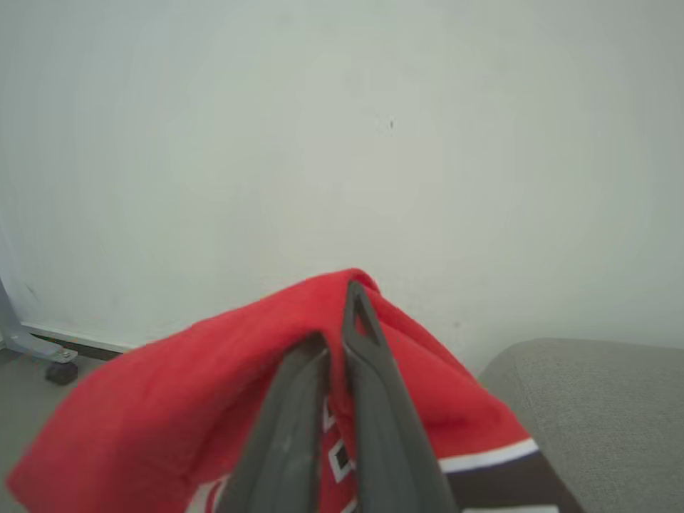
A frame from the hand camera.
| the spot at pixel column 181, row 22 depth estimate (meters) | 0.563 |
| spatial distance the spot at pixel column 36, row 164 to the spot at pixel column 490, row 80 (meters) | 0.865 |
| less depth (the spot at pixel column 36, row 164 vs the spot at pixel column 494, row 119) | spot at pixel column 494, row 119 |
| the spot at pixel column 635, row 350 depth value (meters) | 0.407 |
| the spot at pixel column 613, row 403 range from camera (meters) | 0.320 |
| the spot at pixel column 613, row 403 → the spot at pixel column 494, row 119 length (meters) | 0.386 |
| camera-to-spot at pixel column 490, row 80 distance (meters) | 0.482 |
